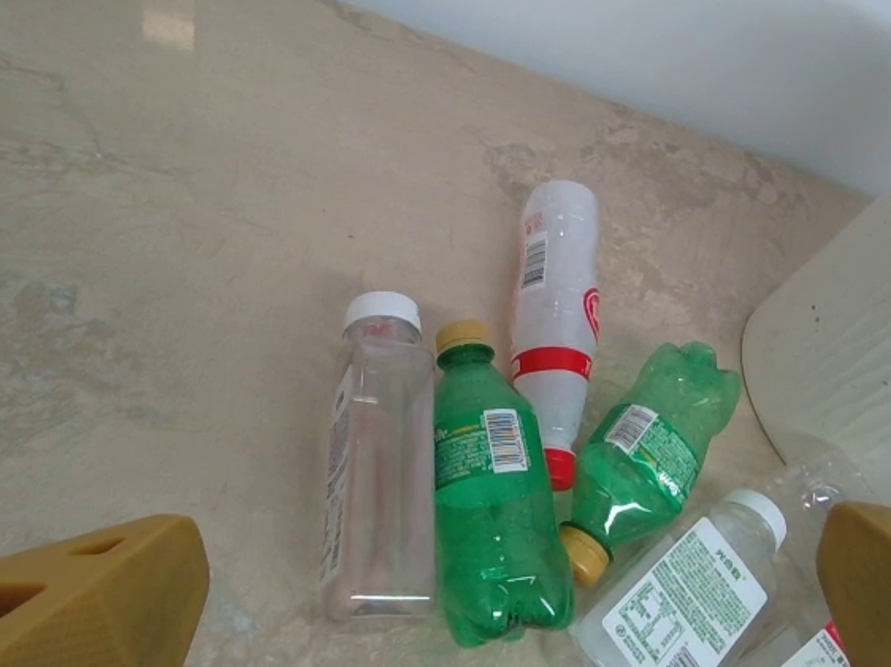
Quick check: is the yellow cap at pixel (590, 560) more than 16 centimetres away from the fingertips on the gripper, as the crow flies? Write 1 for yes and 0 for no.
1
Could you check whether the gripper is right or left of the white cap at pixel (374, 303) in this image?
right
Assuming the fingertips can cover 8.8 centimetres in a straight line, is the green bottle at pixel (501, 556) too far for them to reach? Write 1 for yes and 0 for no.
1
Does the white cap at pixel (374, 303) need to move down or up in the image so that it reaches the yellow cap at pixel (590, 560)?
down
